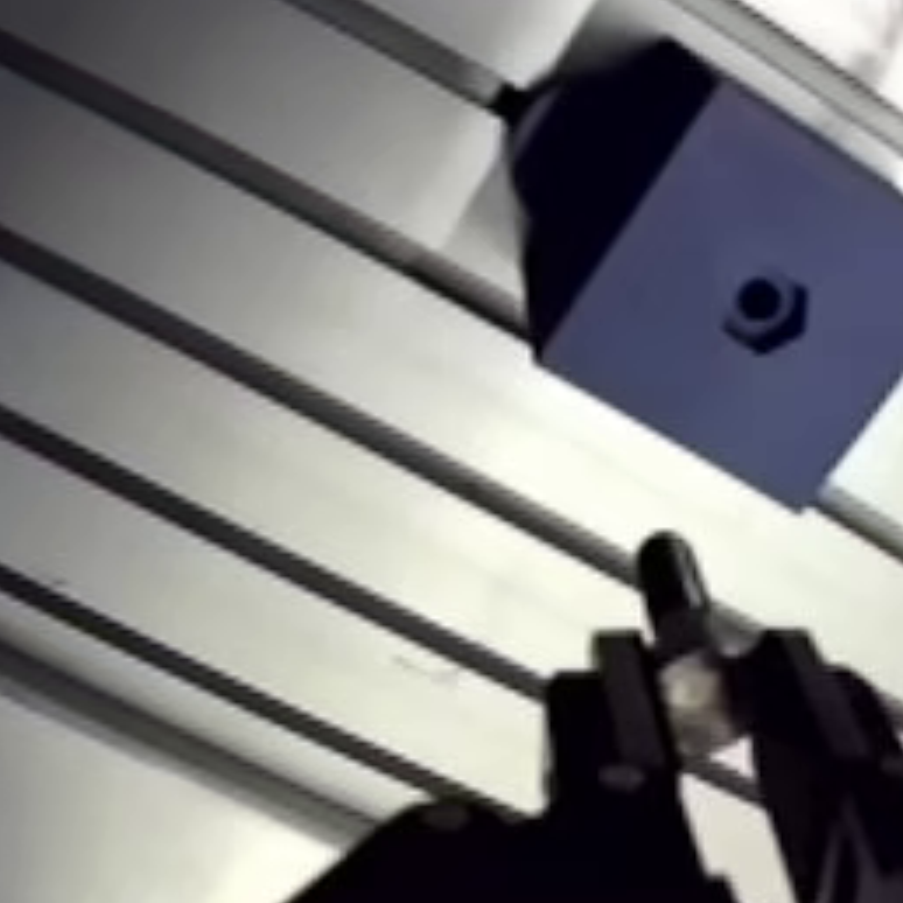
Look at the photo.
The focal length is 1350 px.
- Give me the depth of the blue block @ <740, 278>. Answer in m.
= 0.284
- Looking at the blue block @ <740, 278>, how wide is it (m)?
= 0.076
